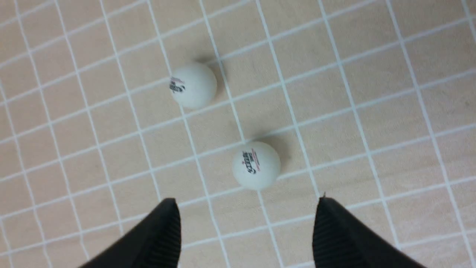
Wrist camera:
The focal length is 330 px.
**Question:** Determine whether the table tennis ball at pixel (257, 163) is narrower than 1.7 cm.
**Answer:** No.

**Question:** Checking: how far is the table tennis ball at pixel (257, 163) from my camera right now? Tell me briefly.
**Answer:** 25.5 cm, roughly.

